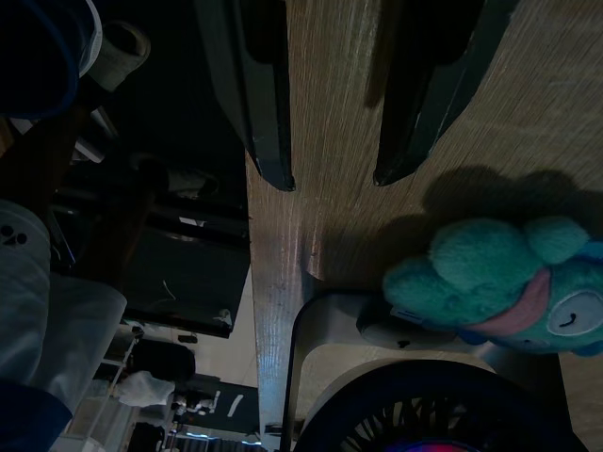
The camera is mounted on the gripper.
The spot at pixel (79, 45) is less than 970 millimetres from camera, true? Yes or no? Yes.
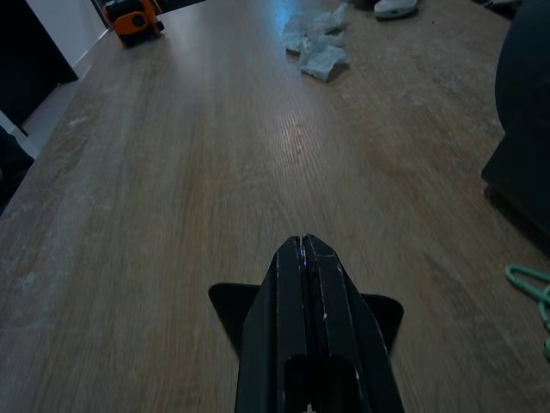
The spot at pixel (203, 261) is less than 700 millimetres from camera, true? Yes or no? Yes.
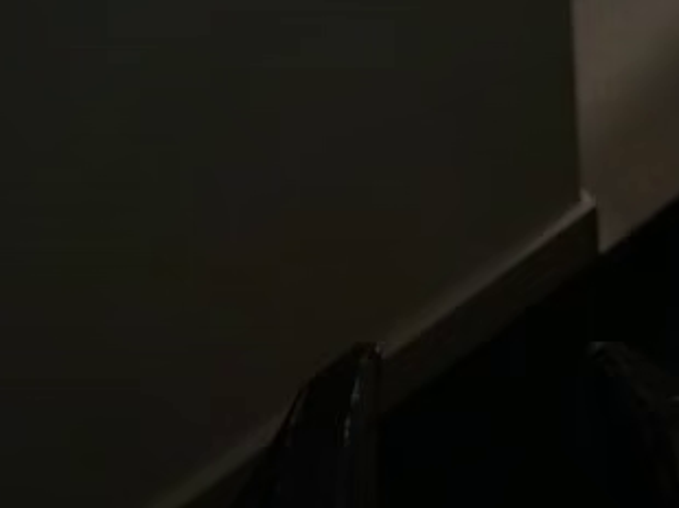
The spot at pixel (535, 191) is less than 1600 millimetres from camera, true? Yes or no? Yes.
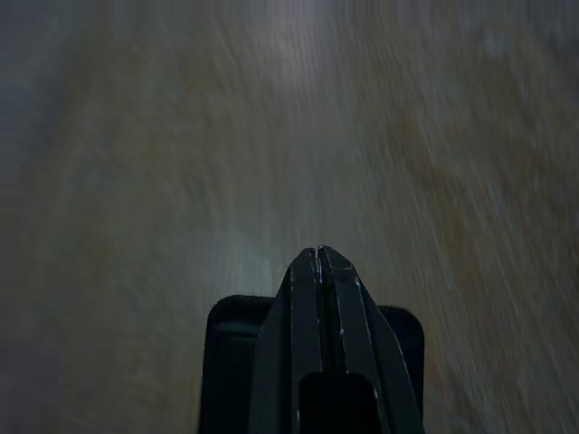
The spot at pixel (477, 137) is less than 400 millimetres from camera, true? Yes or no? Yes.
